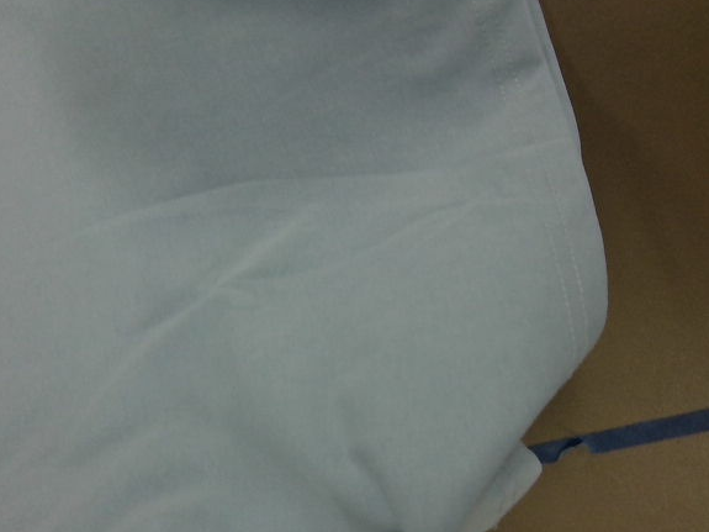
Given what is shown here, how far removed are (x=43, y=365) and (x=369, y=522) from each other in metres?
0.15

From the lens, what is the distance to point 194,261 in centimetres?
23.2

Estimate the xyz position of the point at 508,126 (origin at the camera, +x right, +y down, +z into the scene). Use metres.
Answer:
(0.060, -0.054, 0.219)

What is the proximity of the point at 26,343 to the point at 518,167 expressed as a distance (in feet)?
0.70

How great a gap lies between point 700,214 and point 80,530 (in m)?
0.27

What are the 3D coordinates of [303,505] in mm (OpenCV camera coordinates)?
(-18, 83, 198)

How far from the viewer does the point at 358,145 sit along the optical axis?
221mm

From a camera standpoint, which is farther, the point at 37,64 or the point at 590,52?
the point at 37,64

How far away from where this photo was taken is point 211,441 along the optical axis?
22.4 centimetres

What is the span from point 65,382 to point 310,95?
6.06 inches

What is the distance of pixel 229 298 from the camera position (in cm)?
22.8

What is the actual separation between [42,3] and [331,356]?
186 millimetres

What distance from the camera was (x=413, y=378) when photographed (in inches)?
7.64

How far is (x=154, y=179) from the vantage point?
0.23 m

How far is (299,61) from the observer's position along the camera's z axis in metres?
0.23

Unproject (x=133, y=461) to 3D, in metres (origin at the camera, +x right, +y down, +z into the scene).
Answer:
(-0.088, 0.078, 0.230)

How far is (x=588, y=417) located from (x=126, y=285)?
199 millimetres

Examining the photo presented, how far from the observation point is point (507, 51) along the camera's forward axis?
220 mm

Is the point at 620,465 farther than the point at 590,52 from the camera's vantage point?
Yes

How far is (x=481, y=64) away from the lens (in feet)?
0.72
